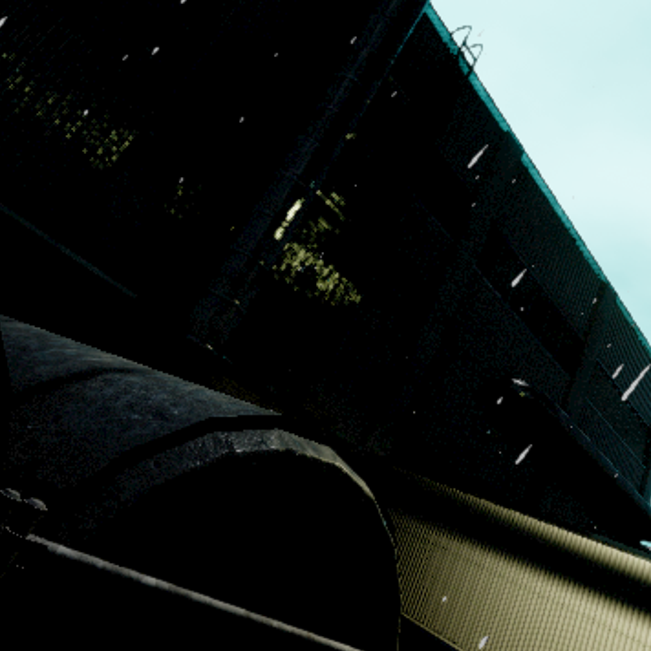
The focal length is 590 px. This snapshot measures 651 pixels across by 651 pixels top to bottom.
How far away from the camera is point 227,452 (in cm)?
221

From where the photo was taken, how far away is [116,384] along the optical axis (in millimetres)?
2860

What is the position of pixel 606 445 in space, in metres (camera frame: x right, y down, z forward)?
(10.66, 4.44, 22.40)

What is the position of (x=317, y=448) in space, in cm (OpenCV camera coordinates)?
(-3, 51, 257)

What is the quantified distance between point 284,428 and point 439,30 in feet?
47.9

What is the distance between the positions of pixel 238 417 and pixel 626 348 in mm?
24038

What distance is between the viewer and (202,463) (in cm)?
215

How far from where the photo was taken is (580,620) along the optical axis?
31.0 ft

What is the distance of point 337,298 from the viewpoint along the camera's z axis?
42.9 feet

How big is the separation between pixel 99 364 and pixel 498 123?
15.7 metres

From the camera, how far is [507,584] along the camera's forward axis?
10.4m

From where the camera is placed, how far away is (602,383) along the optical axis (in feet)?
72.6

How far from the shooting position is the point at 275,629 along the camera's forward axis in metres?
2.17

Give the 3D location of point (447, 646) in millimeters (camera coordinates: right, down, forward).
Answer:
(2120, 5466, 10664)

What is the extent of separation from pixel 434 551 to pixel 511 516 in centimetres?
167

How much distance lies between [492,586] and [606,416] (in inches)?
565

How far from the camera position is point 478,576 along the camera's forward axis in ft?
35.5

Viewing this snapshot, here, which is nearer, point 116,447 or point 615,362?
point 116,447

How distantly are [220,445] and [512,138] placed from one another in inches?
653
